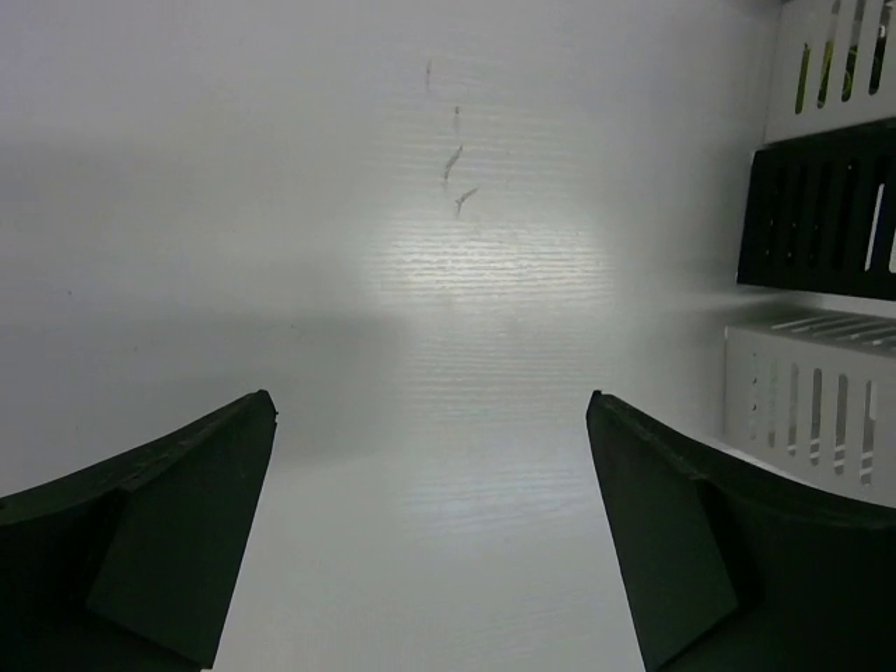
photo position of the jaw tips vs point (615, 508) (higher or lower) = higher
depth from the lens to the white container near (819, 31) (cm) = 27
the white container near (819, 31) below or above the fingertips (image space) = above
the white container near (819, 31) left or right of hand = right
